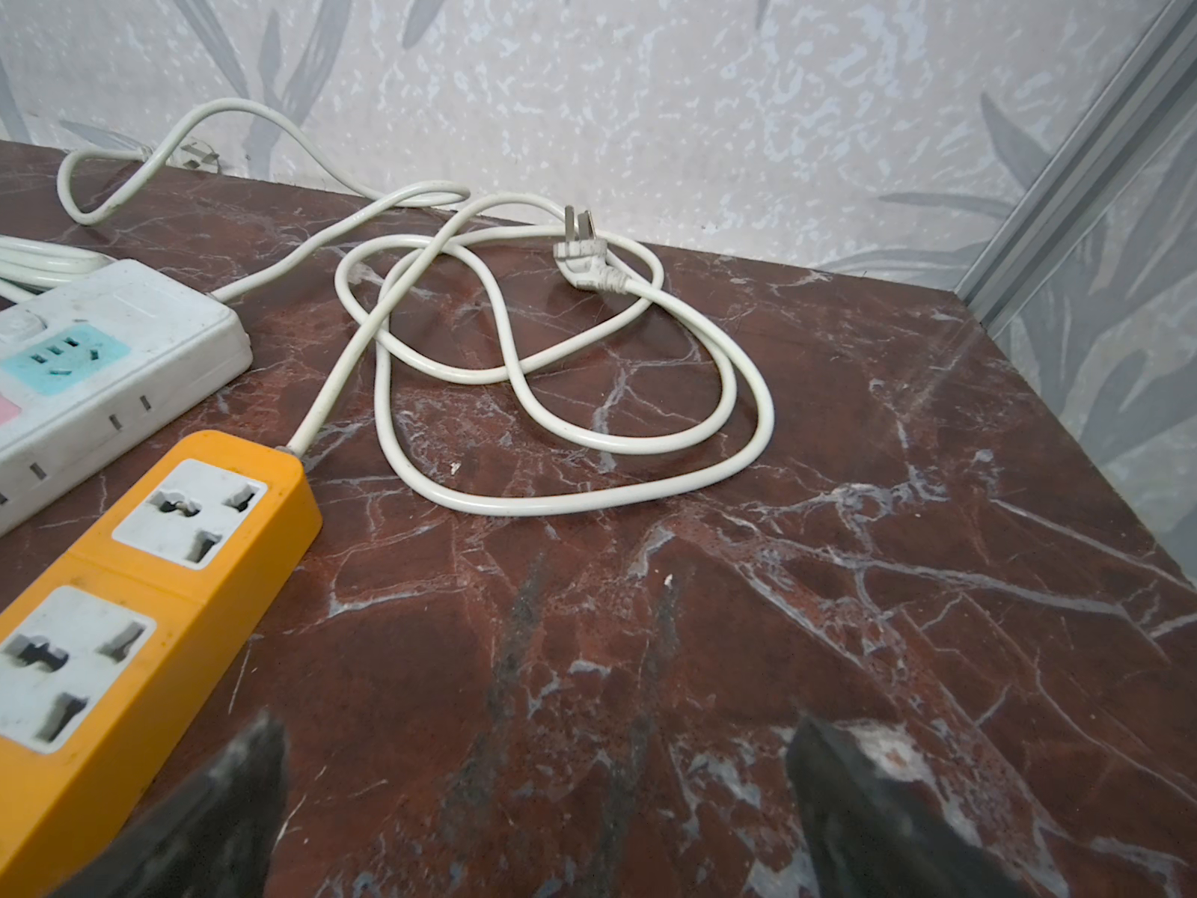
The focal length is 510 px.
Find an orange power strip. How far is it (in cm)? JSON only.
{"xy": [4, 774], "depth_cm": 12.3}
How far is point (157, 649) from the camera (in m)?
0.14
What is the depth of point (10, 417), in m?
0.18
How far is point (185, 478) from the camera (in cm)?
17.8
